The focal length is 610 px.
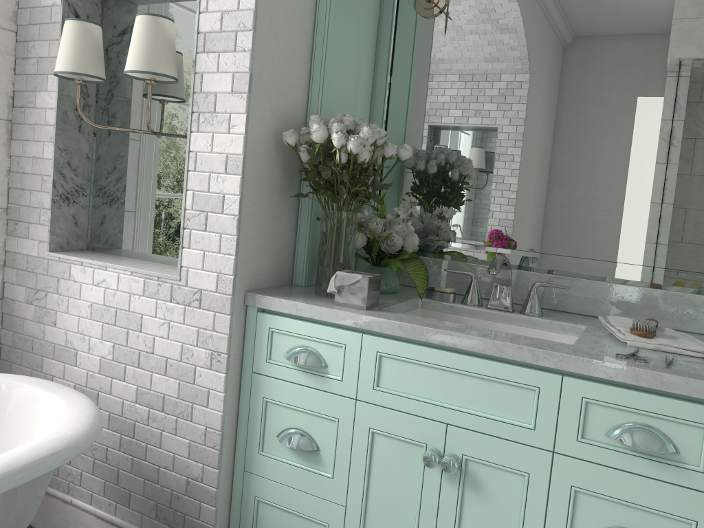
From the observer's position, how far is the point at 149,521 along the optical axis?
2.23 metres

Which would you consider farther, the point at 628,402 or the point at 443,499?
the point at 443,499

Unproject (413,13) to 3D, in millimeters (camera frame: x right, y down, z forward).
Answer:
(258, -944, 2557)

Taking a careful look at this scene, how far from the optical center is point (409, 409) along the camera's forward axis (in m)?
1.83

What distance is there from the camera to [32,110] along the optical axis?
2.48 metres

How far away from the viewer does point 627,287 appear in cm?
219

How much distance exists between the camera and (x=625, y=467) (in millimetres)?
1560

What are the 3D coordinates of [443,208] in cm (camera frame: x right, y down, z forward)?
(38, -12, 252)

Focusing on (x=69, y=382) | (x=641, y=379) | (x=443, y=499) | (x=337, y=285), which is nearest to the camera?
(x=641, y=379)

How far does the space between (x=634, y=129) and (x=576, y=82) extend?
27 cm

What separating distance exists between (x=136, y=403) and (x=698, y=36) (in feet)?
7.79

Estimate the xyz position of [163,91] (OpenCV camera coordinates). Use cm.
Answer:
(-74, -58, 239)

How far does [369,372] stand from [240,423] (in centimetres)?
55

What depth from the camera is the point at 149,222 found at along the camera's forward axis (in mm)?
2444

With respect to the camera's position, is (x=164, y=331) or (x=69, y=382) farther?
(x=69, y=382)

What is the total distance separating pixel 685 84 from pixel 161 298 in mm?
1978

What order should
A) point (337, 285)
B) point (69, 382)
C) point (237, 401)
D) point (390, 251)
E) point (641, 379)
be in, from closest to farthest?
point (641, 379) < point (337, 285) < point (237, 401) < point (390, 251) < point (69, 382)

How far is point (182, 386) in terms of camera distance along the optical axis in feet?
7.02

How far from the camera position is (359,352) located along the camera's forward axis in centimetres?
190

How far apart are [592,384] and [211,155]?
1369mm

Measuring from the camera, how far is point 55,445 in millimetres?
1658

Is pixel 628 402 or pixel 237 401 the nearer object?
pixel 628 402

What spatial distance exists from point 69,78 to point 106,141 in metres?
0.29
